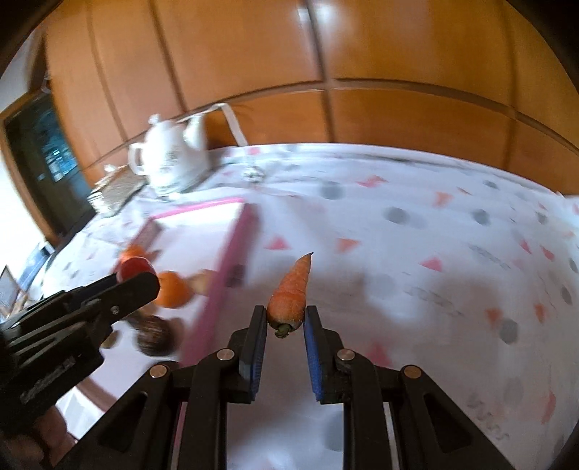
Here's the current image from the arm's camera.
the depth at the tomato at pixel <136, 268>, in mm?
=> 123 mm or so.
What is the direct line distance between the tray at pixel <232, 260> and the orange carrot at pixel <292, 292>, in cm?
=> Close to 13.3 cm.
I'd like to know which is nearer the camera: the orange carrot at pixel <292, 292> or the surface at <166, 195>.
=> The nearer one is the orange carrot at pixel <292, 292>.
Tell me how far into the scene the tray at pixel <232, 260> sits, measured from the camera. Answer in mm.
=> Estimated at 238 mm.
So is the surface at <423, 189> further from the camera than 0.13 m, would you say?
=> Yep.
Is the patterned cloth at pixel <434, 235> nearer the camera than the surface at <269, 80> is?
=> Yep.
